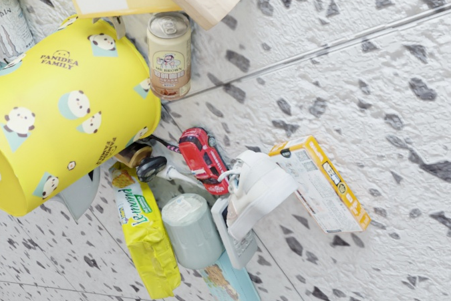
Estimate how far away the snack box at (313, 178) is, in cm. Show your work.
Opposite edges: (288, 140), (353, 232)
True size across the view: about 15.4 cm
Size in the image = sqrt((353 - 288)^2 + (232 - 140)^2) = 113 px
Focal length: about 610 px
Distance = focal length * true size / size in the image = 610 * 15.4 / 113 = 83.1 cm
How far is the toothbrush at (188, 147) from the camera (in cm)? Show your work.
Opposite edges: (150, 135), (219, 181)
True size across the view: about 13.8 cm
Size in the image = sqrt((219 - 150)^2 + (181 - 135)^2) = 83 px
Distance = focal length * true size / size in the image = 610 * 13.8 / 83 = 101.4 cm
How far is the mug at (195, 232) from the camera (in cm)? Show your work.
Opposite edges: (179, 195), (205, 268)
True size across the view: about 13.1 cm
Size in the image = sqrt((205 - 179)^2 + (268 - 195)^2) = 77 px
Distance = focal length * true size / size in the image = 610 * 13.1 / 77 = 103.8 cm
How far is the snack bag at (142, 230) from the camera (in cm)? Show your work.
Opposite edges: (121, 163), (167, 297)
True size across the view: about 25.6 cm
Size in the image = sqrt((167 - 121)^2 + (297 - 163)^2) = 142 px
Distance = focal length * true size / size in the image = 610 * 25.6 / 142 = 110.0 cm
